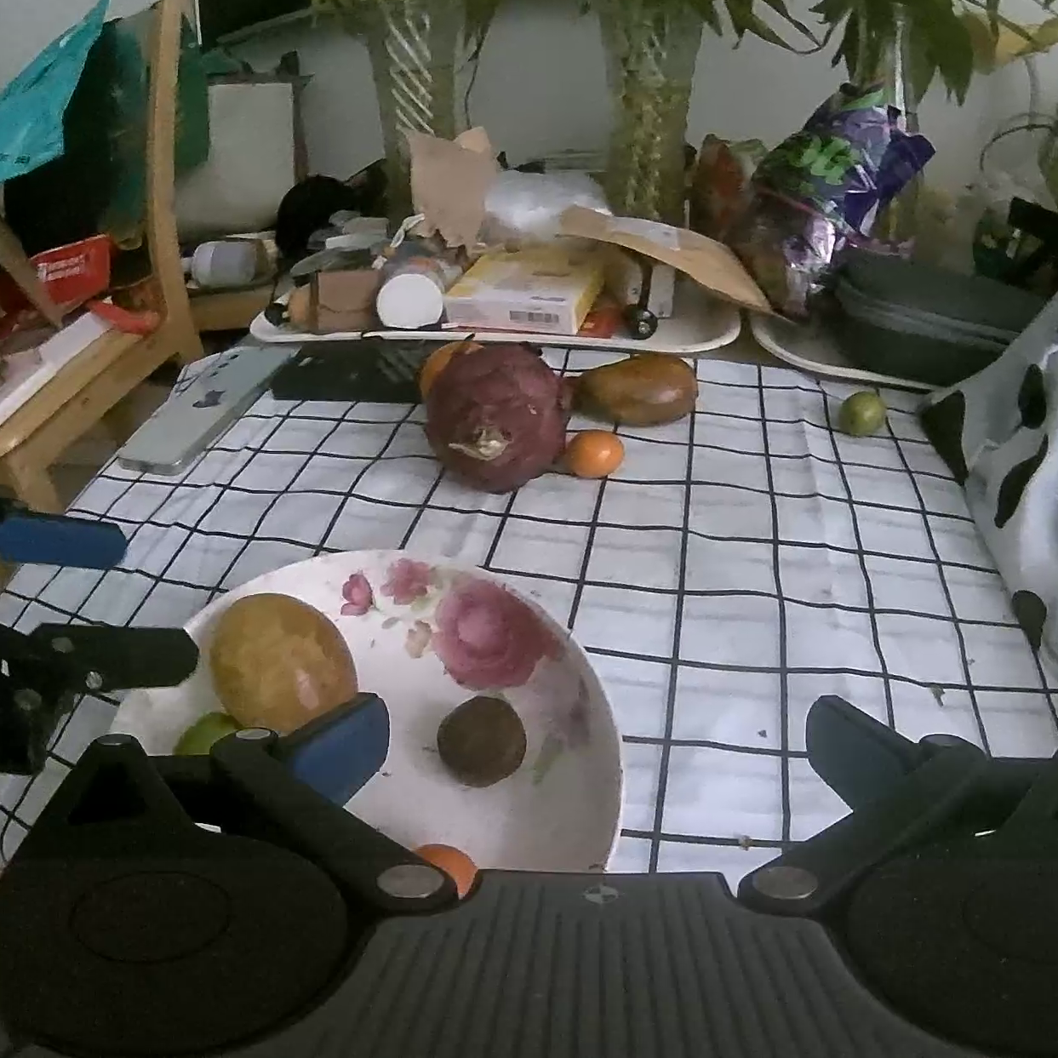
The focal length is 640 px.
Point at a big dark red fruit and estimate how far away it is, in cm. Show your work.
Location: (494, 418)
Edges: (493, 493), (498, 344)
Apparent size = √((498 − 493)² + (493 − 344)²) = 149 px
Physical size ≈ 7.8 cm
Depth = focal length × physical size / apparent size = 640 × 7.8 / 149 = 33.5 cm
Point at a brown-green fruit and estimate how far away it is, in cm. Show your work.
Location: (637, 390)
Edges: (627, 358), (641, 427)
Apparent size = √((641 − 627)² + (427 − 358)²) = 70 px
Physical size ≈ 4.4 cm
Depth = focal length × physical size / apparent size = 640 × 4.4 / 70 = 40.2 cm
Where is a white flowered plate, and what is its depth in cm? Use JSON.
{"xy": [540, 780], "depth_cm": 21.7}
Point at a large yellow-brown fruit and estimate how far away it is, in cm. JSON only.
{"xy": [282, 662], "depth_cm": 20.0}
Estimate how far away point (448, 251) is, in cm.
48.9
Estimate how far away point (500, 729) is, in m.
0.212
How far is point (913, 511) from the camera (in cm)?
33.7
